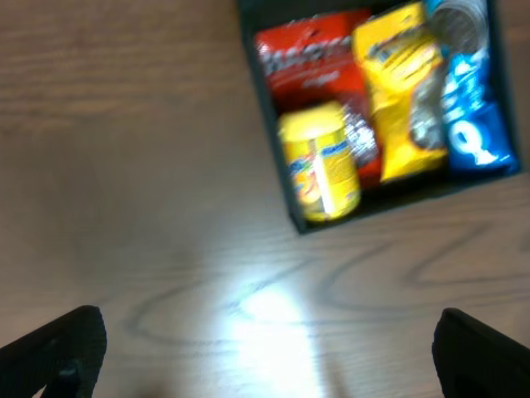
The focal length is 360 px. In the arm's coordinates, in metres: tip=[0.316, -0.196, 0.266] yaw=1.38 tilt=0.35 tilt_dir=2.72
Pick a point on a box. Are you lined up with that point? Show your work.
Box: at (414, 187)
Going straight down, the gripper lands at: (243, 201)
Error right in the picture ≈ 0.156 m
Error up in the picture ≈ 0.018 m
Picture right, in the arm's axes = (cos(yaw), sin(yaw)) = (cos(1.38), sin(1.38)) = (0.190, 0.982)
Picture up, in the arm's axes = (-sin(yaw), cos(yaw)) = (-0.982, 0.190)
Move = error right · picture right + error up · picture up = 0.156 · (0.190, 0.982) + 0.018 · (-0.982, 0.190) = (0.012, 0.157) m
Goal = tip + move = (0.316, -0.196) + (0.012, 0.157) = (0.328, -0.039) m
Distance to move = √(0.012² + 0.157²) = 0.157 m
Lined up (within 0.02 m)? 0.157 ≥ 0.02, so no
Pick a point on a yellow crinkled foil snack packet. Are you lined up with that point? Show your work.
Yellow crinkled foil snack packet: at (394, 45)
Going straight down, the gripper lands at: (243, 201)
Error right in the picture ≈ 0.131 m
Error up in the picture ≈ 0.141 m
Picture right, in the arm's axes = (cos(yaw), sin(yaw)) = (cos(1.38), sin(1.38)) = (0.190, 0.982)
Picture up, in the arm's axes = (-sin(yaw), cos(yaw)) = (-0.982, 0.190)
Move = error right · picture right + error up · picture up = 0.131 · (0.190, 0.982) + 0.141 · (-0.982, 0.190) = (-0.114, 0.155) m
Goal = tip + move = (0.316, -0.196) + (-0.114, 0.155) = (0.202, -0.041) m
Distance to move = √((-0.114)² + 0.155²) = 0.192 m
Lined up (within 0.02 m)? 0.192 ≥ 0.02, so no
